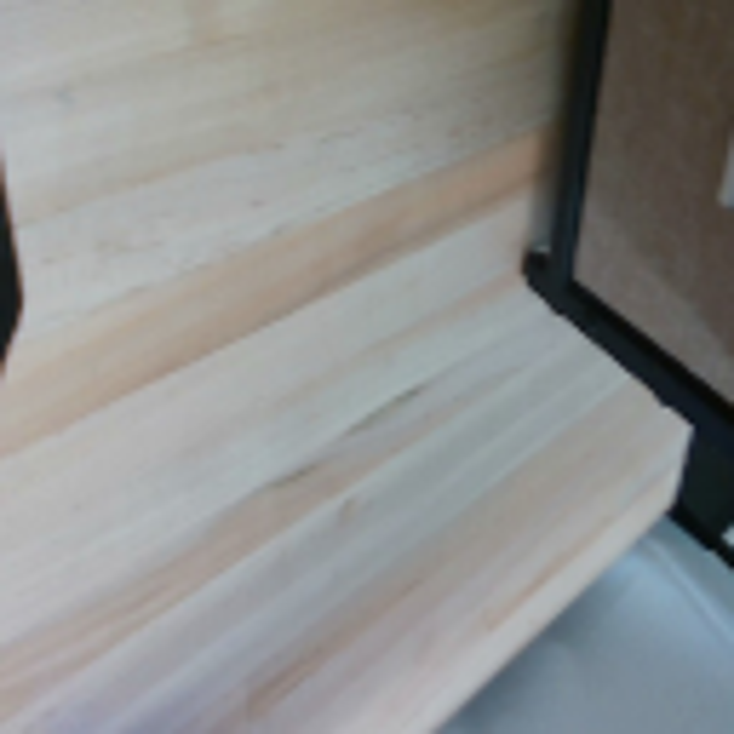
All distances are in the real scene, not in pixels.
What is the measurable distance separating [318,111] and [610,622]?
0.54 meters

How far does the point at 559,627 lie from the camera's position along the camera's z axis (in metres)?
0.71

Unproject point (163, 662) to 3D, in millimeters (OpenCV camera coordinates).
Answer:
(-115, 126, 403)

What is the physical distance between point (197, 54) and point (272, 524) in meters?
0.21

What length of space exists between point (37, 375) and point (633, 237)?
0.32 metres

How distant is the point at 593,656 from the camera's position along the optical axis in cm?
69.1

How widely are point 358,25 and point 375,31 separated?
0.01 metres

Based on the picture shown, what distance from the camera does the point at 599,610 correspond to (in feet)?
2.38

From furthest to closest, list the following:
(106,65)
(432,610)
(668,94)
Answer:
1. (432,610)
2. (668,94)
3. (106,65)

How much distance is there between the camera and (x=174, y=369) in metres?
0.34

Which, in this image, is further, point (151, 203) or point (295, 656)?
point (295, 656)

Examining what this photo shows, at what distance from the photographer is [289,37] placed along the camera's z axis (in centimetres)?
32.2

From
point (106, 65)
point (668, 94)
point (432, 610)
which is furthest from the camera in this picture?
point (432, 610)

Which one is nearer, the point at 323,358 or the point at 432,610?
the point at 323,358

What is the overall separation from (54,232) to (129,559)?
13.8 centimetres

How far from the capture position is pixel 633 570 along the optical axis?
0.76 meters

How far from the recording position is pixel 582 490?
65.2 centimetres

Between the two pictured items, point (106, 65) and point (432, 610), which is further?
point (432, 610)

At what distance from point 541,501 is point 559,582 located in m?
0.11

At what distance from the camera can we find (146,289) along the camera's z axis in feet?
1.05

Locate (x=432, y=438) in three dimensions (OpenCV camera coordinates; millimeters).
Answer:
(45, 38, 488)

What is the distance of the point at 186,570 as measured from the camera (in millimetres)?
391

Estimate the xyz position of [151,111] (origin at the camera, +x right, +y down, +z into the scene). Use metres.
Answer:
(-0.090, -0.079, 0.296)
